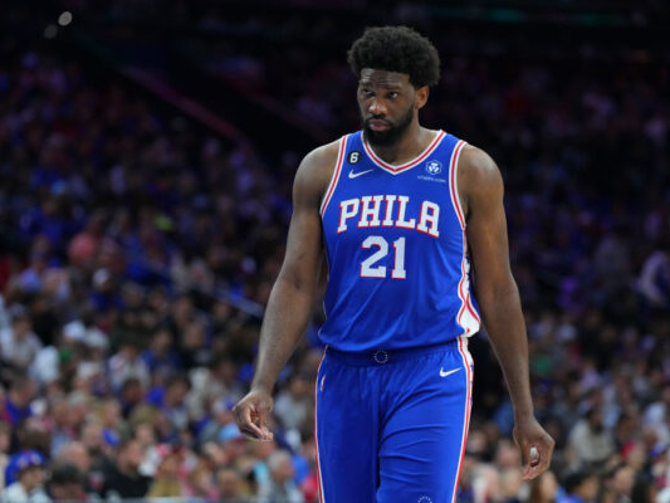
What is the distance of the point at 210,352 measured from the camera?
24998mm

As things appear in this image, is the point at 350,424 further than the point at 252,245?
No

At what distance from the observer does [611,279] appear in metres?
34.3

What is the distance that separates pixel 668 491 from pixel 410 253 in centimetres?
1305

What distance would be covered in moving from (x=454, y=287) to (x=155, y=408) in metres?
12.4

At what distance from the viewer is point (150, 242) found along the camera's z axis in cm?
2848

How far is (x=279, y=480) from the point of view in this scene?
18609mm

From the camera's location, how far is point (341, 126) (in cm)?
4394

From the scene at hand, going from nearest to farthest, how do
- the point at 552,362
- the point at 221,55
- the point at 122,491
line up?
the point at 122,491 → the point at 552,362 → the point at 221,55

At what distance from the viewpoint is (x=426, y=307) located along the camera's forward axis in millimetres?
8969

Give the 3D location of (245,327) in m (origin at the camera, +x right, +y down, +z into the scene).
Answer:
(-0.96, 0.82, 26.48)

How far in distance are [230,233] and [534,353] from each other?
13.7ft

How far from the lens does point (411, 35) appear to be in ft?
30.1

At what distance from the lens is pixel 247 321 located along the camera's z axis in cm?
2744

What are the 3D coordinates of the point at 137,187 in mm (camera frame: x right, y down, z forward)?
(-2448, -787, 30622)

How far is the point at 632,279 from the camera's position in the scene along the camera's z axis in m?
34.4

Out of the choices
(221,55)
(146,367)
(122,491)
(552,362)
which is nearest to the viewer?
(122,491)

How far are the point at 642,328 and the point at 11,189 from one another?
908 cm

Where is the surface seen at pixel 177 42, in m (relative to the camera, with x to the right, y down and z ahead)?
(-2.95, -3.93, 46.31)

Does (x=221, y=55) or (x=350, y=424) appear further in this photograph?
(x=221, y=55)

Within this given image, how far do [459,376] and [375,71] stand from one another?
1161mm

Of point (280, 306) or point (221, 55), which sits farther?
point (221, 55)

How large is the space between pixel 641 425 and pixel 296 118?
18.4m
